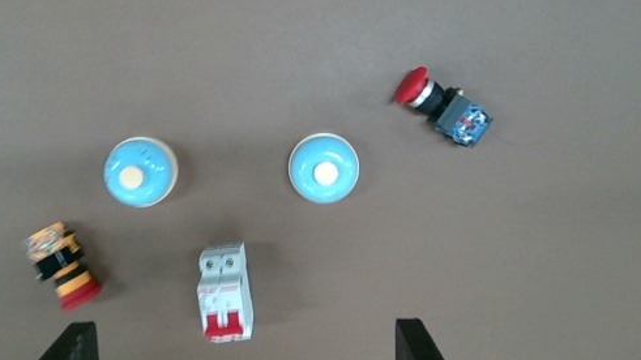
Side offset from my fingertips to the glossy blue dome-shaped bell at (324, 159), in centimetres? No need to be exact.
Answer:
right: 5
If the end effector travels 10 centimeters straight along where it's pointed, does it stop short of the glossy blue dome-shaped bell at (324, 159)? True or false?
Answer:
true
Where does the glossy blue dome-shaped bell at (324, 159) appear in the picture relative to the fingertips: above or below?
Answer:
above
